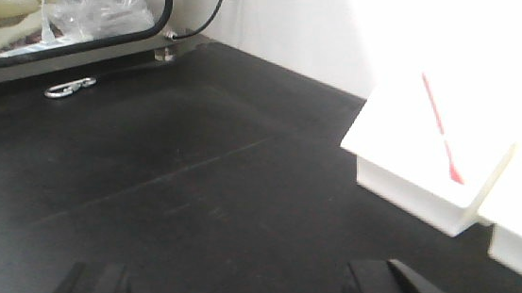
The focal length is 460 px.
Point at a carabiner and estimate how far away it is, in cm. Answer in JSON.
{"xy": [67, 87], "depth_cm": 85.1}
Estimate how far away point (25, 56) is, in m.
0.792
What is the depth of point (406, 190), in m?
0.502
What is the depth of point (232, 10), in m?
1.013
